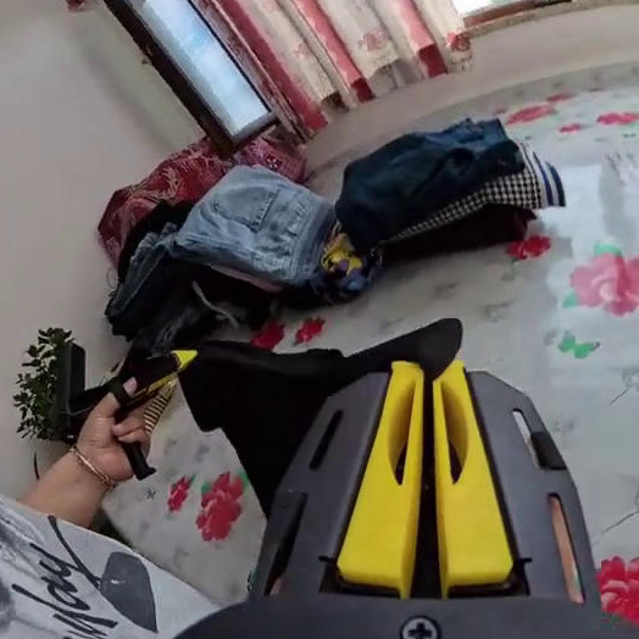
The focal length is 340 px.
range offset pixel [234, 134] behind pixel [496, 264]: 1270 mm
range offset pixel [483, 164] behind pixel [500, 364]: 82 mm
distance from camera to pixel [174, 132]: 2107 mm
camera range to pixel [234, 324]: 1028 mm
pixel [483, 164] / pixel [234, 324] distance: 786 mm
camera-to-pixel [527, 151] distance: 546 mm
Euclidean distance pixel [500, 364] to pixel [496, 264]: 233 mm
